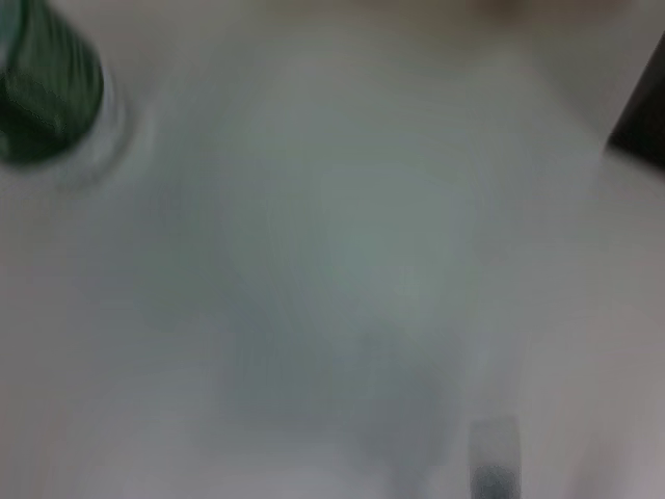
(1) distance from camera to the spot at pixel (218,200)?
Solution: About 10.3 inches.
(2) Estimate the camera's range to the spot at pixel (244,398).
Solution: About 9.7 inches.
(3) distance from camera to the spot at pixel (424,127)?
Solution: About 10.1 inches.
